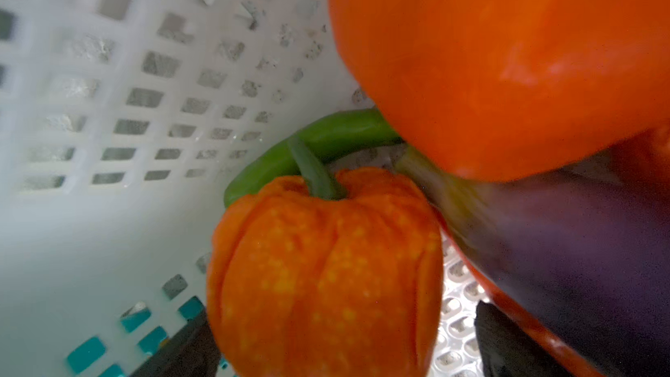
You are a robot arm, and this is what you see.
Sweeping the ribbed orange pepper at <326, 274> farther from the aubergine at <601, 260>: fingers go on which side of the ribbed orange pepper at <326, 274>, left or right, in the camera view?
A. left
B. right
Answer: B
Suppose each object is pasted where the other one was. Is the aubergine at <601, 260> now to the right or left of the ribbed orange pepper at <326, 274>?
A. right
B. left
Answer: B
